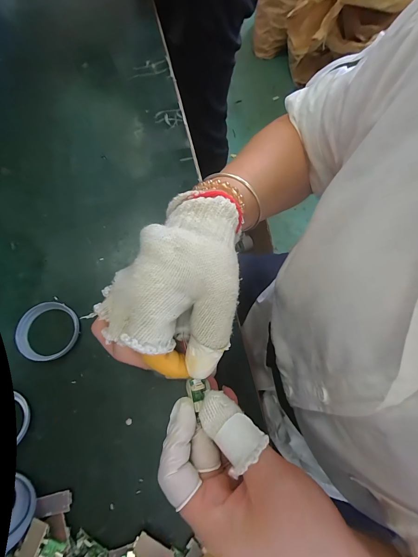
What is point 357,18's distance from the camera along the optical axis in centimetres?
109.4

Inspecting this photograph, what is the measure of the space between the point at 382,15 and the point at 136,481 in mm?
1558

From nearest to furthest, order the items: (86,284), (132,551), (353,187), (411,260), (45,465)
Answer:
(411,260) → (353,187) → (132,551) → (45,465) → (86,284)

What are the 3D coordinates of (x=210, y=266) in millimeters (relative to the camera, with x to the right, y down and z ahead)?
(1, -8, 184)

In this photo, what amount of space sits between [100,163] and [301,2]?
1.23 meters

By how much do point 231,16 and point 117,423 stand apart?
736mm

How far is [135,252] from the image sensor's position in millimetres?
315

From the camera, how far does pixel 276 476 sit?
16.5cm

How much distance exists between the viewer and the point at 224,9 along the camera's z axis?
1.726ft

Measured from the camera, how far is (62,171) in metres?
0.37

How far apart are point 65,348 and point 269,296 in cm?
27.6

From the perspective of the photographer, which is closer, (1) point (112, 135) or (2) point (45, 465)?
(2) point (45, 465)

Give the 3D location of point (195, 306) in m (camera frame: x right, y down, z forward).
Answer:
(-0.009, 0.019, 0.188)

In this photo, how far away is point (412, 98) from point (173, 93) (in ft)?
1.16

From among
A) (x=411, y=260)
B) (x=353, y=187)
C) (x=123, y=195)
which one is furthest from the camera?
(x=123, y=195)

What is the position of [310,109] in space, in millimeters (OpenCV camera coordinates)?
(100, -166, 269)

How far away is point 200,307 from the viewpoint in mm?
184

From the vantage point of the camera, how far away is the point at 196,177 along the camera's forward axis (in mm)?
353

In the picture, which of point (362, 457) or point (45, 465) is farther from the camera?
point (45, 465)

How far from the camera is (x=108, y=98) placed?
1.361 feet

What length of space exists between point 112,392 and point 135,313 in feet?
0.45

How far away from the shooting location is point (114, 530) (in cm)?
22.9

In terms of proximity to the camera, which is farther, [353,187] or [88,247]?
[88,247]
